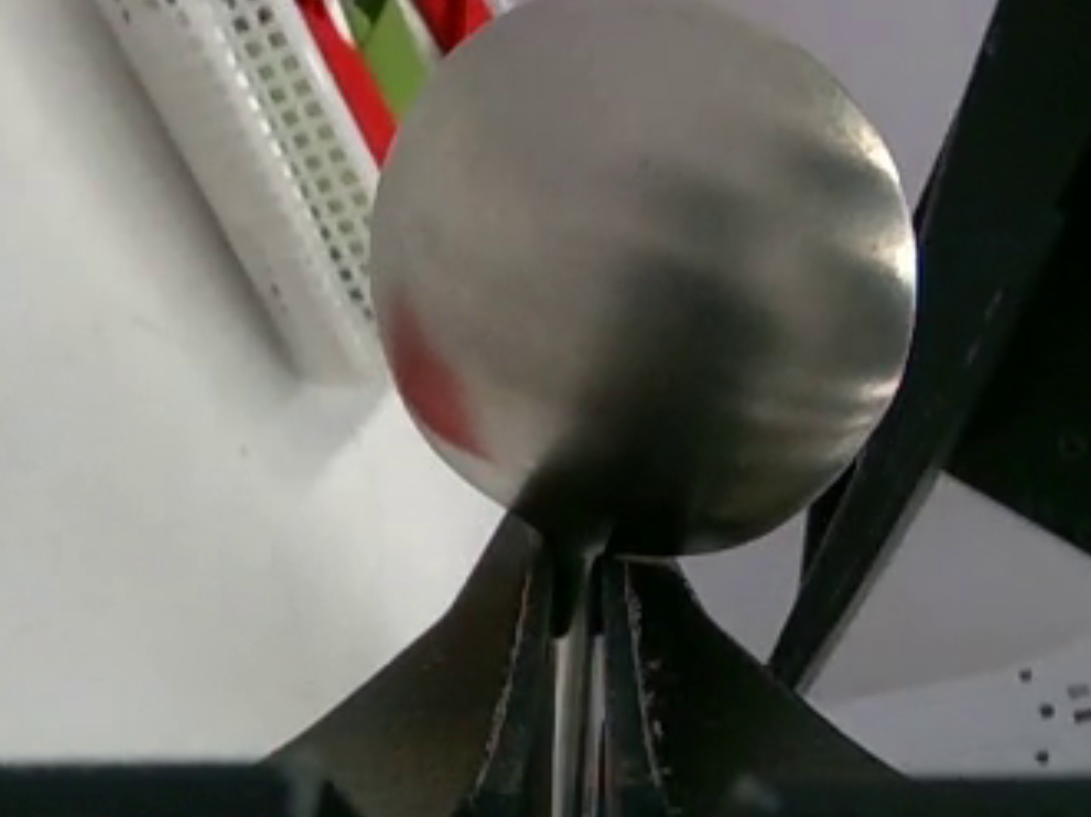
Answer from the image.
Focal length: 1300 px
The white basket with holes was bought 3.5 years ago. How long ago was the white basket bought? 3.5 years ago.
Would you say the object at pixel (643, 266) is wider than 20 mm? Yes
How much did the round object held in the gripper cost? The photo doesn't show what the round object cost, so I can't tell.
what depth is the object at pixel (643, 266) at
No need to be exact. About 108 mm
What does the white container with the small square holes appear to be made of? Plastic, by the look of it.
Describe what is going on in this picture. A dark gripper is holding a shiny, round-headed utensil by its thin handle above a pale surface. Behind it is a white basket with small square holes, with something red and green at its top edge. A black frame-like object runs along the right side.
